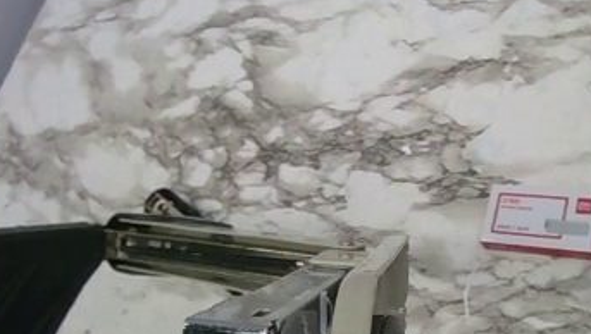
The camera's distance to the point at (221,181) is greater than its distance to the point at (517,298) by 16 centimeters.
Of the point at (564,226) and the point at (104,71), the camera is farther from the point at (104,71).
Along the camera's viewing axis, the point at (80,171) is 66 centimeters out.
Relative to the camera, the point at (529,233) sits at a depth of 43 centimeters.
